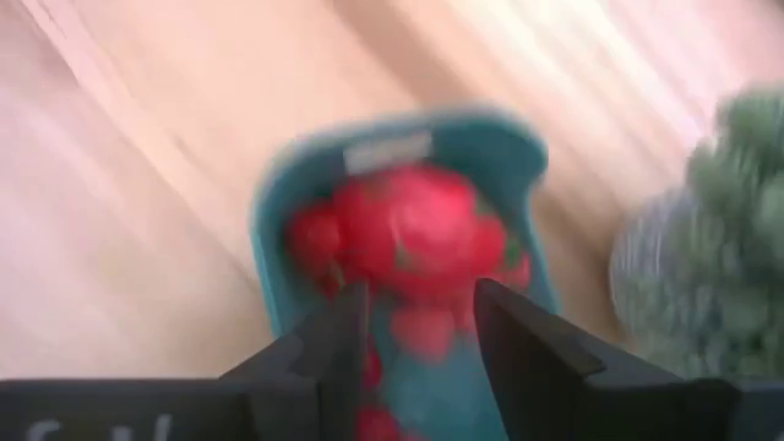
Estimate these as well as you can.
Prompt: Give your best guess for how wide the red fruit at (423, 325) is.
A: 1.8 inches B: 1.0 inches
Response: B

Prompt: distance from camera to the red fruit at (423, 325)?
A: 6.1 inches B: 3.0 inches C: 4.3 inches
Response: A

Prompt: How far is the teal tub at (474, 141) from where the picture was taken?
A: 3.6 inches B: 5.7 inches C: 9.0 inches
Response: B

